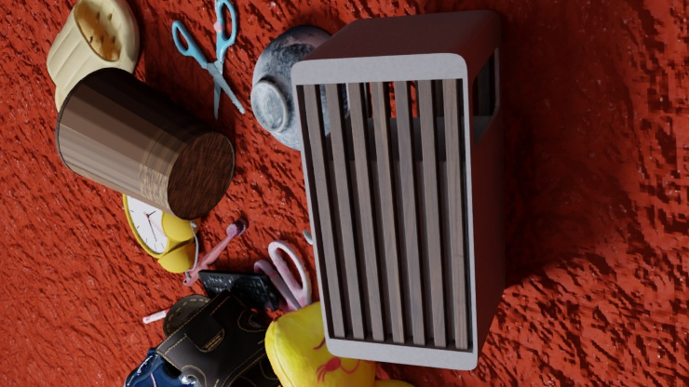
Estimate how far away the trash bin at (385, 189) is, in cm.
62.8
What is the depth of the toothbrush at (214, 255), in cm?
103.3
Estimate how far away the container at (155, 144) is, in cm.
94.2
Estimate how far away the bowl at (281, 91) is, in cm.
76.2
